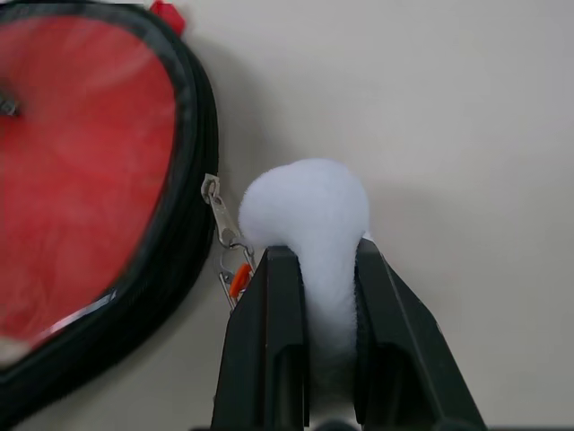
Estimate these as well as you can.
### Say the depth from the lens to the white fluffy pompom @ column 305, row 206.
73 millimetres

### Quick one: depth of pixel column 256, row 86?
168 millimetres

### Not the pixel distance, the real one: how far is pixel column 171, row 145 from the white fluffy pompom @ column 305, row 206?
81 millimetres

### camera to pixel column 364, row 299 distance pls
62 millimetres

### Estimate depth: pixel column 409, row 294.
65 millimetres

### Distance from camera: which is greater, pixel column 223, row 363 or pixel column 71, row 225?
pixel column 71, row 225

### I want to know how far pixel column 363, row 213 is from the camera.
79 millimetres

